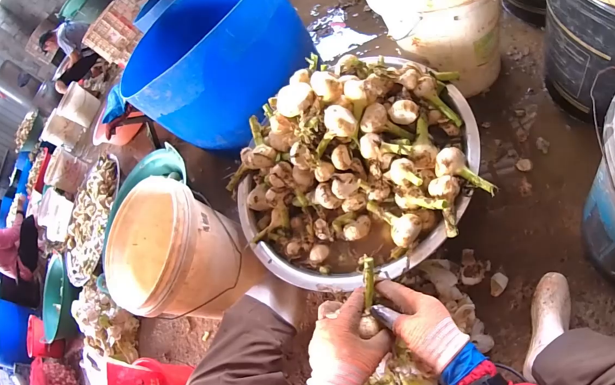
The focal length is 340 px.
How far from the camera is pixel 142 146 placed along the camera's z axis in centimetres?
171.3

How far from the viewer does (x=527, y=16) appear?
0.803 meters

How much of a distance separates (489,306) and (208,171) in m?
1.055

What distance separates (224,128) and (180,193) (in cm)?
32.9

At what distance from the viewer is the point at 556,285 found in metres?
0.485

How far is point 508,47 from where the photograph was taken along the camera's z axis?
32.00 inches

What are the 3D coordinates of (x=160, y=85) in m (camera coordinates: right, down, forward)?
(-0.392, -0.279, 0.782)

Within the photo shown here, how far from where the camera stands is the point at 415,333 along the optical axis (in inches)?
13.26

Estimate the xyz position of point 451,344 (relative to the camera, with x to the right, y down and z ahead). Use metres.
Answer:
(0.154, 0.167, 0.316)

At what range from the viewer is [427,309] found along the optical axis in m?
0.354

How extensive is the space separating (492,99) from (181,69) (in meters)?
0.807

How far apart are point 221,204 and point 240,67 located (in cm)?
58.8

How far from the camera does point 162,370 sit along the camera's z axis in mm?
651

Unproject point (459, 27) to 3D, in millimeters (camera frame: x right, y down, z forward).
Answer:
(299, -359, 593)

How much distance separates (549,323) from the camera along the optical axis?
1.487ft

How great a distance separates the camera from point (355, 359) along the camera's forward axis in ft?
1.135
